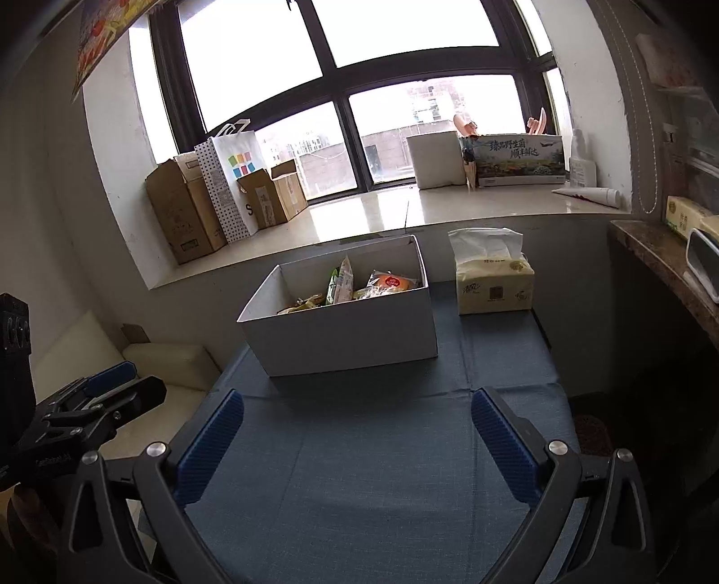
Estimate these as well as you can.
Operator: What is the depth value of the spot at pixel 397,304 in m? Answer in a sentence.
Robot: The range from the camera to the spot at pixel 397,304 is 0.351 m.
Operator: distance from the spot at pixel 397,304 to the spot at pixel 170,132 in m? Answer in a sentence.
Robot: The vector from the spot at pixel 397,304 to the spot at pixel 170,132 has a length of 1.354 m.
Operator: Distance of the spot at pixel 170,132 from the lens in m? Answer in a sentence.
Robot: Judging by eye, the spot at pixel 170,132 is 0.883 m from the camera.
Operator: Tell me the distance from the viewpoint to the spot at pixel 326,244. (Unit: m) Answer in a sentence.
Robot: The camera is separated from the spot at pixel 326,244 by 0.582 m.
Operator: What's the straight distance from the spot at pixel 296,363 over to the spot at pixel 326,244 in m? Answer in a sentence.
Robot: As the crow flies, the spot at pixel 296,363 to the spot at pixel 326,244 is 0.275 m.
Operator: Of the spot at pixel 296,363 and the spot at pixel 520,387, which is a longer way from the camera? Answer in a sentence.
Robot: Between the spot at pixel 296,363 and the spot at pixel 520,387, the greater distance from the camera belongs to the spot at pixel 296,363.
